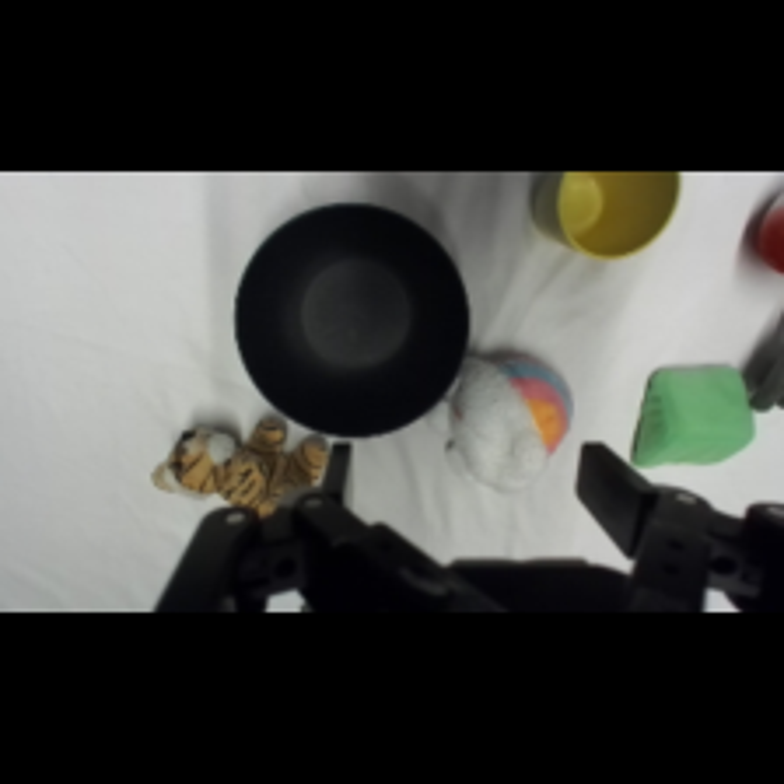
Q: Quick check: width of the black bowl near x=351, y=323?
A: 17.7 cm
